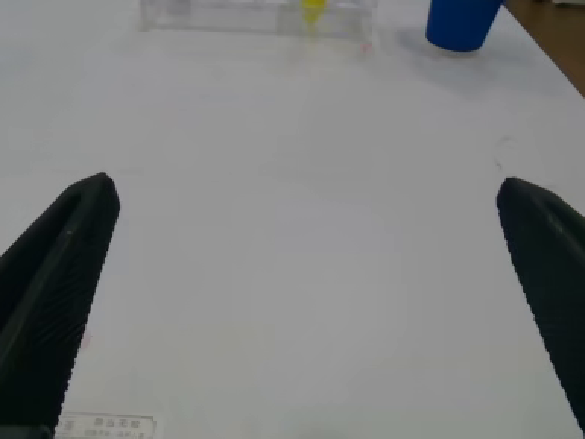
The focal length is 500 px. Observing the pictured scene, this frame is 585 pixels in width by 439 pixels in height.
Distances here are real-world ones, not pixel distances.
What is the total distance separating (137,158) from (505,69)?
0.37 meters

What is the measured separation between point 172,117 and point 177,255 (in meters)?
0.15

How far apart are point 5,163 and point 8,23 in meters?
0.25

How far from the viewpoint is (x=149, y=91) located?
42.0cm

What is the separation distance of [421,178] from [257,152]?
12.2cm

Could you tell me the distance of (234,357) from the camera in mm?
245

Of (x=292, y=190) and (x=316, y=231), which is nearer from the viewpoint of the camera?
(x=316, y=231)

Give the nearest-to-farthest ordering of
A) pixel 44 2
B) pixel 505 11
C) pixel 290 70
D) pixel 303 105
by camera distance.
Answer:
pixel 303 105
pixel 290 70
pixel 44 2
pixel 505 11

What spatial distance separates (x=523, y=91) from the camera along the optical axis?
46.6 centimetres

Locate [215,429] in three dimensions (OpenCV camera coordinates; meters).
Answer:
(-0.035, 0.093, 0.218)

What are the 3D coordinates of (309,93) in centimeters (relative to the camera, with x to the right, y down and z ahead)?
(1.4, -11.2, 43.7)

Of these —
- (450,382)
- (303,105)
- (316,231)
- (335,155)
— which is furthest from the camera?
(303,105)

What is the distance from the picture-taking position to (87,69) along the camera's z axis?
440mm

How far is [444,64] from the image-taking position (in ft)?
1.62

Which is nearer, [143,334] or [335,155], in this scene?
[143,334]

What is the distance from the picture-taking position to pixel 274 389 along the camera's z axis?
235 millimetres

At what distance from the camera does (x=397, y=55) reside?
50.4 cm

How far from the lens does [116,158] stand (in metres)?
0.35

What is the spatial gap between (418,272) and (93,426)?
191 millimetres

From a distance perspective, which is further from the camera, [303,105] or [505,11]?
[505,11]

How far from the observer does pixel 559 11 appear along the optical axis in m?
2.66

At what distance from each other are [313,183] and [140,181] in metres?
0.12

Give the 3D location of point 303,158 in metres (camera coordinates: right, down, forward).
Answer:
(0.008, -0.045, 0.368)
